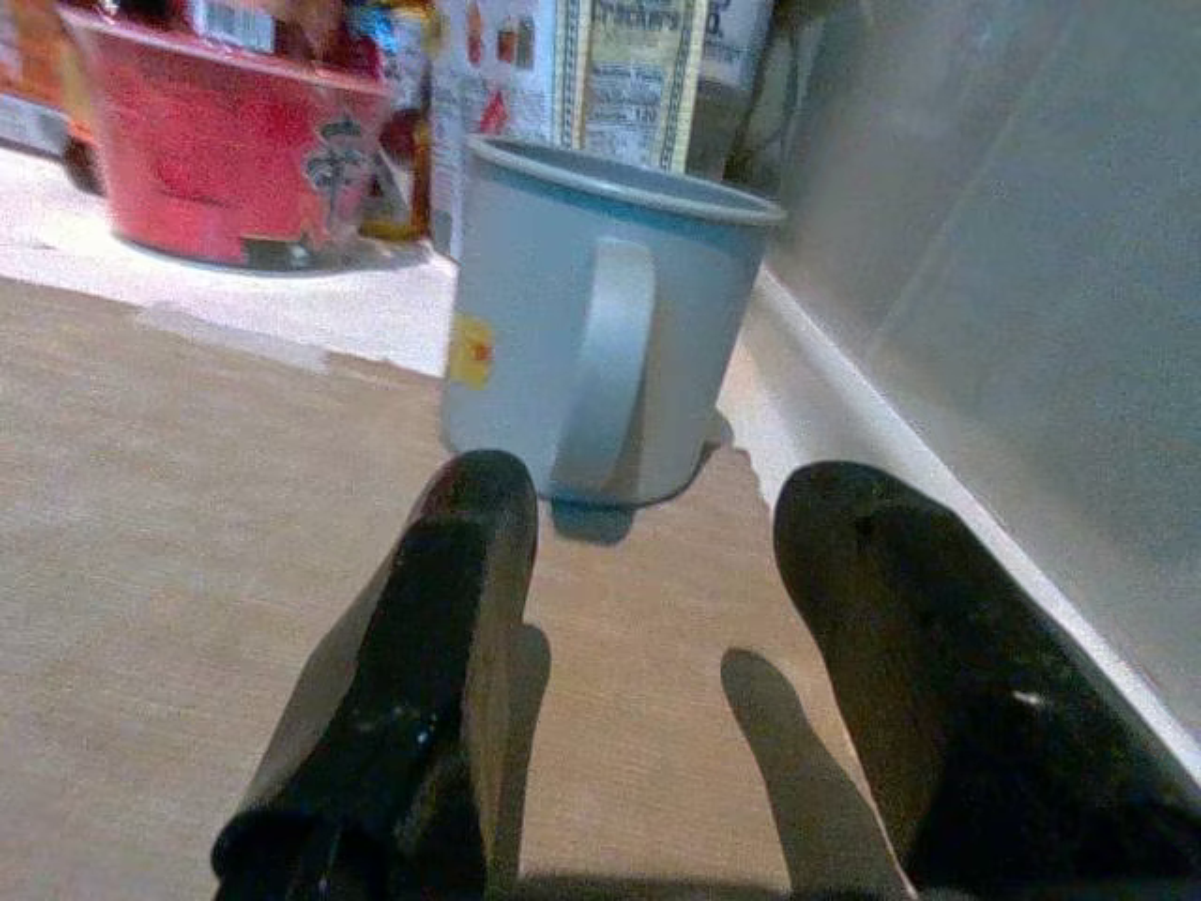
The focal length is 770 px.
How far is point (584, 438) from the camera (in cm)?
15.3
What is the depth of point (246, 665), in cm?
12.3
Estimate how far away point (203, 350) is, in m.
0.232
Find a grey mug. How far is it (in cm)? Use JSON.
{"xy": [597, 342], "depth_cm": 14.4}
